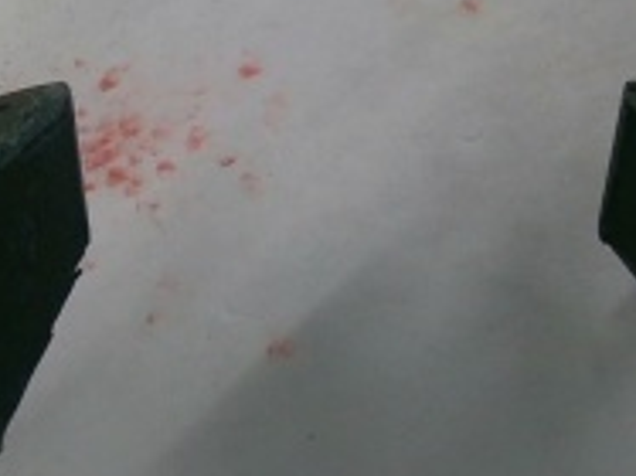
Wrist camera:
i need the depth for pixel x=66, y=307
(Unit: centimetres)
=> About 13.7 cm
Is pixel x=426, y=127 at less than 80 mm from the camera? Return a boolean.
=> False
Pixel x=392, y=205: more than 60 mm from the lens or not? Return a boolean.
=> True
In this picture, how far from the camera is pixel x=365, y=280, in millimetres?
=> About 125 mm
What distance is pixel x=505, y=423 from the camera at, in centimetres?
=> About 11.0 cm
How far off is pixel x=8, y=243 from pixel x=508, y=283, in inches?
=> About 2.9 in
